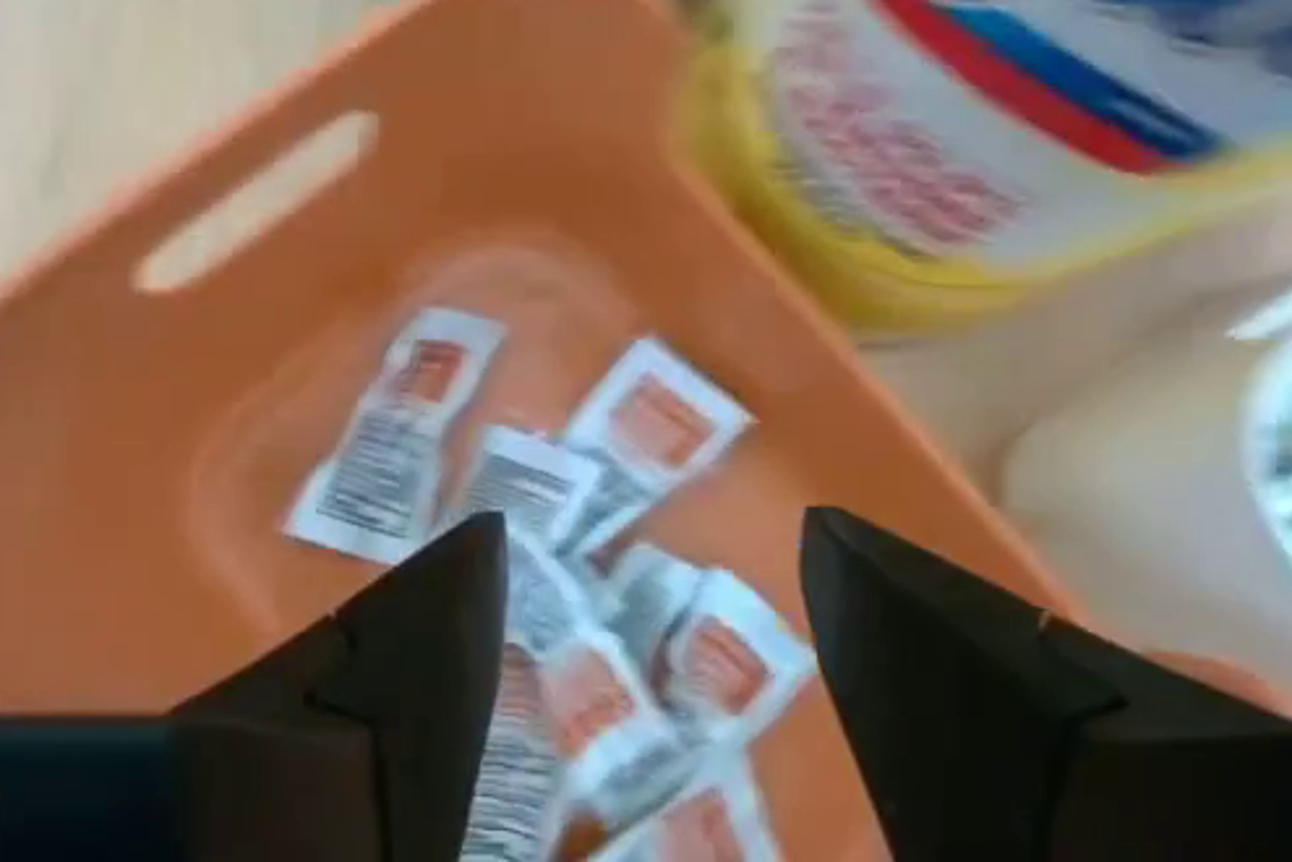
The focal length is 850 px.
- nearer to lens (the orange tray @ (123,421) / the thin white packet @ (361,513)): The orange tray.
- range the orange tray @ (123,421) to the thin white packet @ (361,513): 2 in.
